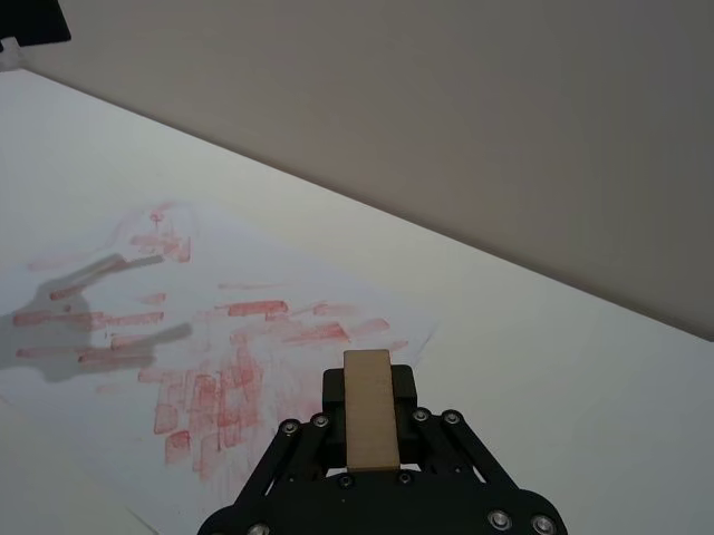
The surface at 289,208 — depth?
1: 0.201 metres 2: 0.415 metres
2

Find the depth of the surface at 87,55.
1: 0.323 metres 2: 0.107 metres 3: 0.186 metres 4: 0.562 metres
4

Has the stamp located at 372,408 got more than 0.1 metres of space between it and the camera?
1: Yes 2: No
1

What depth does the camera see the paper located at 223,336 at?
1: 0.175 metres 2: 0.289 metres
2

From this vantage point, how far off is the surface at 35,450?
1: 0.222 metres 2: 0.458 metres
1

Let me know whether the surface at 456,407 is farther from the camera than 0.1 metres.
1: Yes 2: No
1

